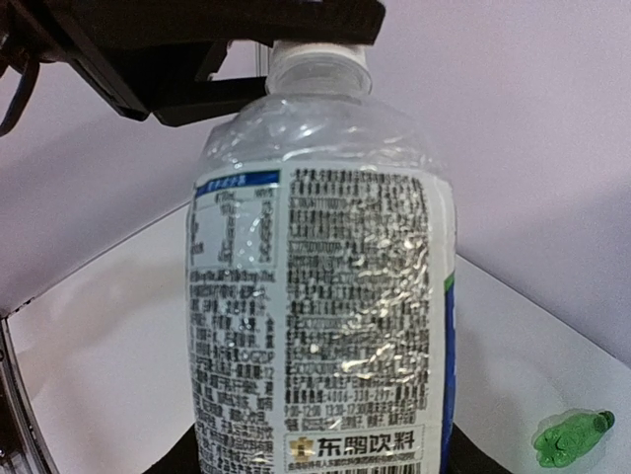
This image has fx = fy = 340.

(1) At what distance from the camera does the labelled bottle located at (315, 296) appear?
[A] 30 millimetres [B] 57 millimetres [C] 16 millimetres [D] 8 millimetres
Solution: [B]
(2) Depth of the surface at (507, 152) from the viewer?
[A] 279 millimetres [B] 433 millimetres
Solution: [B]
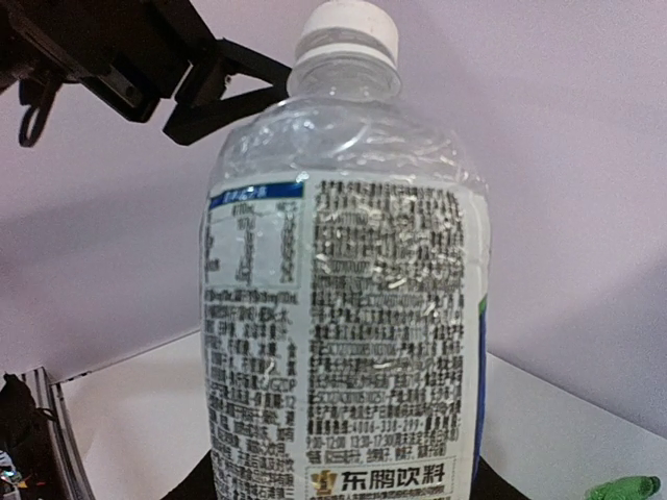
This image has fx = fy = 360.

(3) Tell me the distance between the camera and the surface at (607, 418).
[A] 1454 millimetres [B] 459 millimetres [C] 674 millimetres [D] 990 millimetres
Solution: [B]
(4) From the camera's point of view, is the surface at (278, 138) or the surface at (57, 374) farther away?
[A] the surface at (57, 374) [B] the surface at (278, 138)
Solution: [A]
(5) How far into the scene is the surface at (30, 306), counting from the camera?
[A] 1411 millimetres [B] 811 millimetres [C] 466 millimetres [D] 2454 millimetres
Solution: [C]
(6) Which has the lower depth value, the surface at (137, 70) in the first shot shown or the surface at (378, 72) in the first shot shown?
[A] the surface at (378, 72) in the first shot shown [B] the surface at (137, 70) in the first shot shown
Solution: [B]
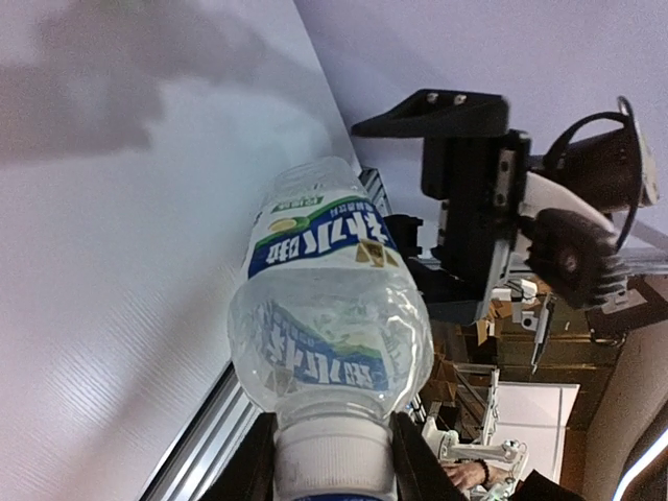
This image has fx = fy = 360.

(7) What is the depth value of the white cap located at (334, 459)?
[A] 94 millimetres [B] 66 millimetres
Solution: [B]
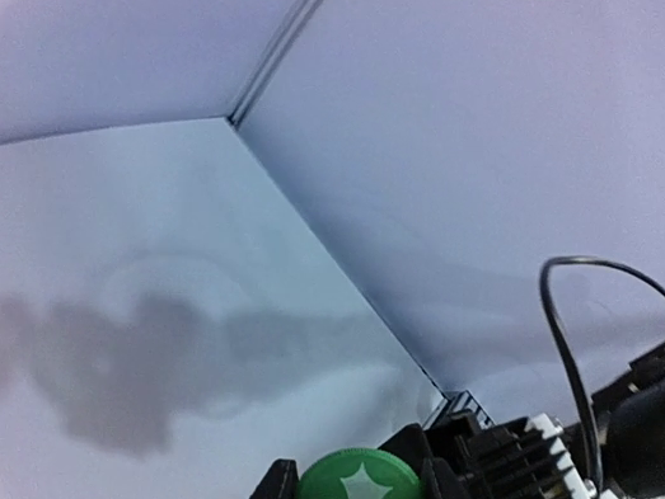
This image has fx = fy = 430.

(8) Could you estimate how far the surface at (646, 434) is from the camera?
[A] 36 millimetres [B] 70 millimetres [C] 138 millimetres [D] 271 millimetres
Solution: [C]
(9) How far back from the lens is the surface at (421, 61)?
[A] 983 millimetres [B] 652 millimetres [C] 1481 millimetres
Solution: [B]
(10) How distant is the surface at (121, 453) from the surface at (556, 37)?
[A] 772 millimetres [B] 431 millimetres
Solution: [A]
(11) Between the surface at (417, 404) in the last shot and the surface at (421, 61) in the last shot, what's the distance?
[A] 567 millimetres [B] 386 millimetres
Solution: [A]
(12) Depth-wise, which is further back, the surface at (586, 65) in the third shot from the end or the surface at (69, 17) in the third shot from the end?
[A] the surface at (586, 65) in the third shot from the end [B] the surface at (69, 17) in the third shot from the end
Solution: [A]
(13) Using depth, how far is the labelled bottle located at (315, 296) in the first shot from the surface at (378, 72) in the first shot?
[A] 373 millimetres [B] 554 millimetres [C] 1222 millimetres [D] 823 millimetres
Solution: [B]
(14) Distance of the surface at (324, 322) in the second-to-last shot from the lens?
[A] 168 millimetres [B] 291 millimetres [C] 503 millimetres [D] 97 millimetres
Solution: [D]
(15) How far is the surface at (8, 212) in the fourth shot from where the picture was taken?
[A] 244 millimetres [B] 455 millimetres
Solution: [B]
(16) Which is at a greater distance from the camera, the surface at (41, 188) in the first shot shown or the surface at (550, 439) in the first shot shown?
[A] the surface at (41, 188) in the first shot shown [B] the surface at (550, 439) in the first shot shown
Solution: [A]
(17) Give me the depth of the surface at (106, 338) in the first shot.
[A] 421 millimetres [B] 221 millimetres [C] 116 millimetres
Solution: [A]
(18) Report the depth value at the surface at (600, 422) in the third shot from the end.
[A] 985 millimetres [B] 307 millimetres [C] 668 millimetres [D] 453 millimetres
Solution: [D]
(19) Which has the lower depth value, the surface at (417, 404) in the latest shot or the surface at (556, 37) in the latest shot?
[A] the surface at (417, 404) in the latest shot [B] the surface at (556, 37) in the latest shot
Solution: [B]
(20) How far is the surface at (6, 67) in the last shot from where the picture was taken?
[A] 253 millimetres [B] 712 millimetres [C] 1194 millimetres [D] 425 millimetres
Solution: [D]
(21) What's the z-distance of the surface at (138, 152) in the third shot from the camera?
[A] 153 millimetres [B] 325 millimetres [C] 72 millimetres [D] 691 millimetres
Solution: [B]
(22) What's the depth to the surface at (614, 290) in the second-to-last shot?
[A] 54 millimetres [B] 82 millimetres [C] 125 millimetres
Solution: [C]
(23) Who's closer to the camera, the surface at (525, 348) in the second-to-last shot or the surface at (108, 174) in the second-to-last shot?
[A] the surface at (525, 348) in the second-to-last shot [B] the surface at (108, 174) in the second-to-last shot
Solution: [B]
